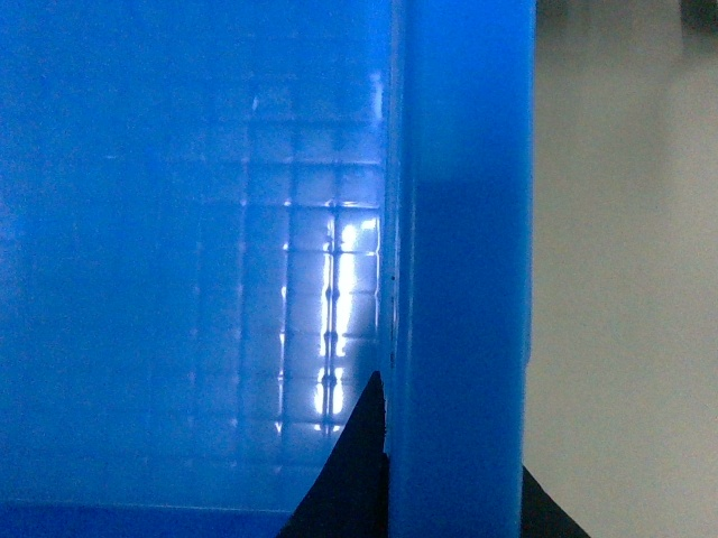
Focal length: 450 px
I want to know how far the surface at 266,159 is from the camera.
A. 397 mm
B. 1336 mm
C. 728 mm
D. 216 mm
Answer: D
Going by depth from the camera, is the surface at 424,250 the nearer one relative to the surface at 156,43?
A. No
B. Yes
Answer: B
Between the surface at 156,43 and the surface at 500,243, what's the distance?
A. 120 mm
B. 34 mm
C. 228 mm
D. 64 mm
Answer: C
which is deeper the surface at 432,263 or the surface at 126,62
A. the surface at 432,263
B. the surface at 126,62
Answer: B
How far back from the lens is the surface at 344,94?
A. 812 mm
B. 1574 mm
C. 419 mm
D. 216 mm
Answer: D
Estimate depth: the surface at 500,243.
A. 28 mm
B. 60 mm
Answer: B
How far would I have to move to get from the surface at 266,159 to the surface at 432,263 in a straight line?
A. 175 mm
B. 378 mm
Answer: A
